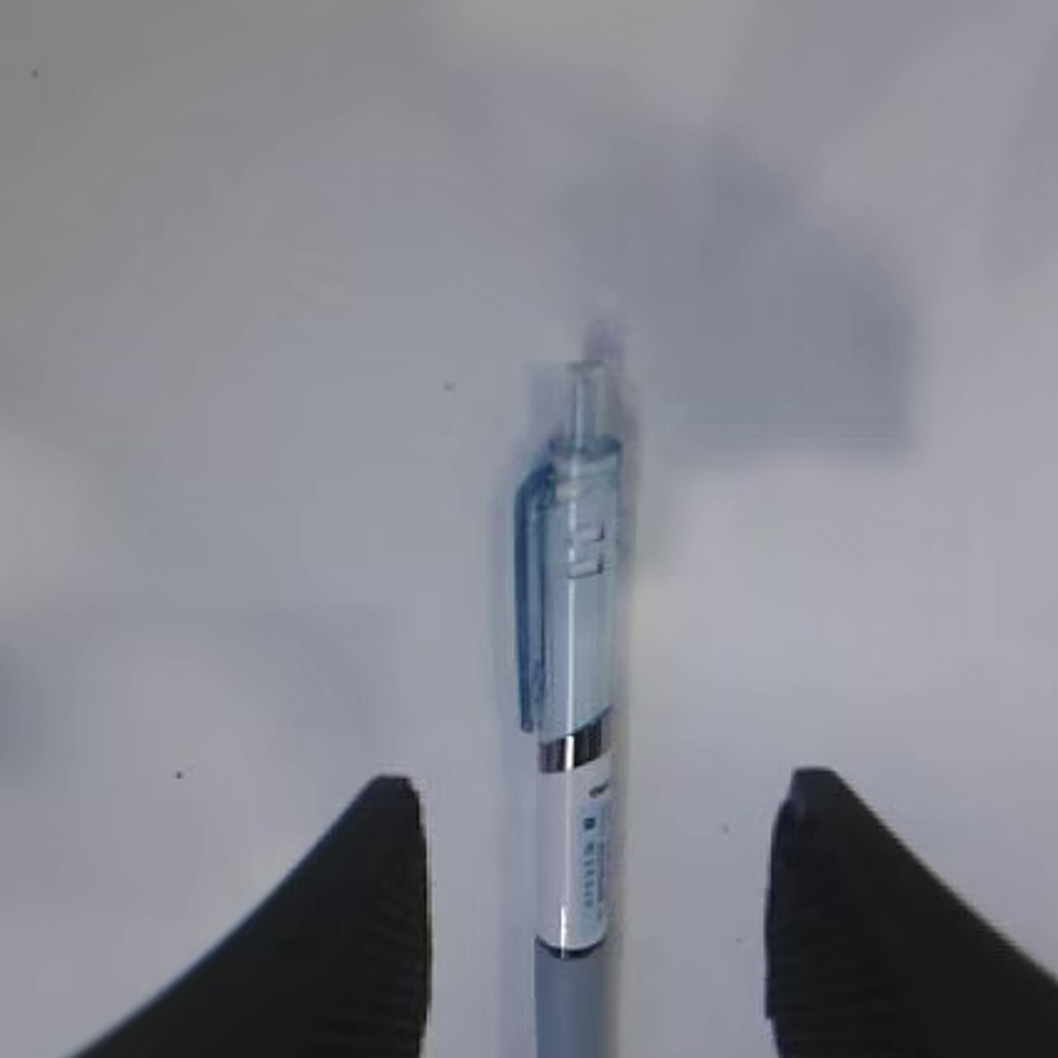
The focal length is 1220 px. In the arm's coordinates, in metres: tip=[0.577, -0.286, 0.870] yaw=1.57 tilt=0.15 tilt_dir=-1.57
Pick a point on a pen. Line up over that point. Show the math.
Pen: pixel (565, 512)
Going straight down, the gripper lands at: (652, 525)
Gap right in the picture: about -0.012 m
Gap up in the picture: about 0.005 m
Picture right, in the arm's axes = (cos(yaw), sin(yaw)) = (cos(1.57), sin(1.57)) = (0.001, 1.000)
Picture up, in the arm's axes = (-sin(yaw), cos(yaw)) = (-1.000, 0.001)
Move = gap right * picture right + gap up * picture up = -0.012 * (0.001, 1.000) + 0.005 * (-1.000, 0.001) = (-0.005, -0.012) m
New position = tip + move = (0.577, -0.286) + (-0.005, -0.012) = (0.572, -0.298) m
Distance to move = sqrt((-0.005)^2 + (-0.012)^2) = 0.013 m
Lined up before moving (within 0.02 m)? 0.013 < 0.02, so yes
